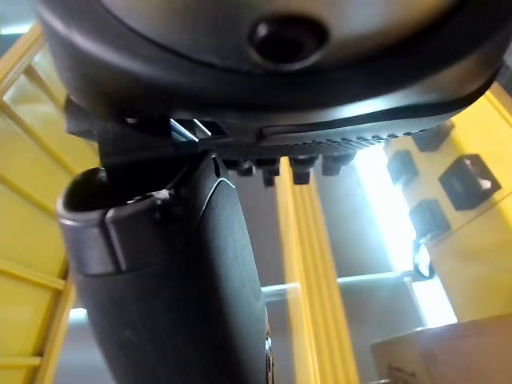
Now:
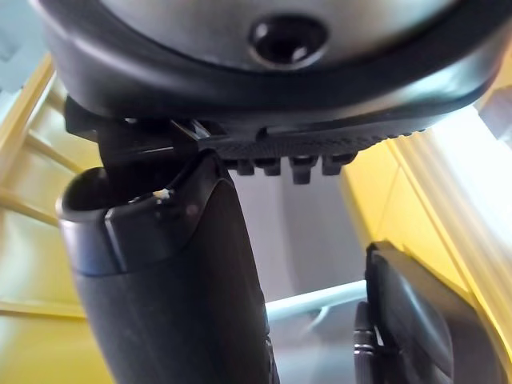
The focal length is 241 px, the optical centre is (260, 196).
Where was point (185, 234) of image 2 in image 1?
on the gripper
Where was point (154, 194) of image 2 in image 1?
on the gripper
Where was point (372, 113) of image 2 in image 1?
on the gripper
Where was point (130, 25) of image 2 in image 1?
on the gripper
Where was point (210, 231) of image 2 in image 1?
on the gripper
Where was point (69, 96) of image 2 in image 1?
on the gripper
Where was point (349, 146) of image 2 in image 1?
on the gripper
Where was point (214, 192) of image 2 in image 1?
on the gripper
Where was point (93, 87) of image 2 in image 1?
on the gripper
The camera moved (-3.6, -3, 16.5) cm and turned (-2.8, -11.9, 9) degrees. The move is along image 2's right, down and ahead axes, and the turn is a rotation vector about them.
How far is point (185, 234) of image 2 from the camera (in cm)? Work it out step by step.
In image 1: it moves with the camera, so can't triangulate
Depth by eye ~ 5.5 cm
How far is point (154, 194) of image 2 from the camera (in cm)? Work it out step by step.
In image 1: it moves with the camera, so can't triangulate
Depth by eye ~ 5.5 cm
